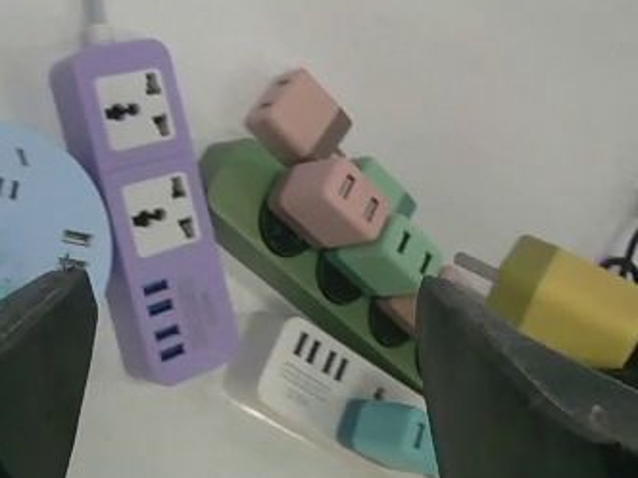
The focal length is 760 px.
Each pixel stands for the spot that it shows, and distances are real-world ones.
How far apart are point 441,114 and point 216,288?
0.223 m

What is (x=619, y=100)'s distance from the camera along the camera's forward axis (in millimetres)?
644

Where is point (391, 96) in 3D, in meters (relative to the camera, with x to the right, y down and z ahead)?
(0.045, -0.090, 0.478)

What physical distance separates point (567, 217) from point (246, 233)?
31.7cm

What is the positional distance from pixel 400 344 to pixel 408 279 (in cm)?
7.1

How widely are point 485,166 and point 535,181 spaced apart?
0.057 metres

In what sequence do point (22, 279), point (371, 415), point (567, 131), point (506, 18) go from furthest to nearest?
point (567, 131) → point (506, 18) → point (371, 415) → point (22, 279)

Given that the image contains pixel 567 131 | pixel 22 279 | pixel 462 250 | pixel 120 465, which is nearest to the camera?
pixel 22 279

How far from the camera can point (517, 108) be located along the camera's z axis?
559mm

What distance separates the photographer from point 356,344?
43.1 centimetres

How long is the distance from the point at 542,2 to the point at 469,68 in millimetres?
109

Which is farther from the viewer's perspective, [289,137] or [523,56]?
[523,56]

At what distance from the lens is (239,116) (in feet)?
1.334

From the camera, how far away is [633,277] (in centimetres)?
62.8

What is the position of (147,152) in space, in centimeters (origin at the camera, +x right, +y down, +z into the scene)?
(-7.9, -4.0, 34.0)

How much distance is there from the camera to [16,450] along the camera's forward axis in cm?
10.6

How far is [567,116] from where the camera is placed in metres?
0.597

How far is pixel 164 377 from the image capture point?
343 millimetres

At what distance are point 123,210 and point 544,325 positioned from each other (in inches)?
7.39

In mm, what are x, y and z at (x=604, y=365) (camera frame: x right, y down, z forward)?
(85, 38, 230)

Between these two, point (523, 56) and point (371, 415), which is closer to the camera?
point (371, 415)

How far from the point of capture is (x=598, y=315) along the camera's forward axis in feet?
0.749
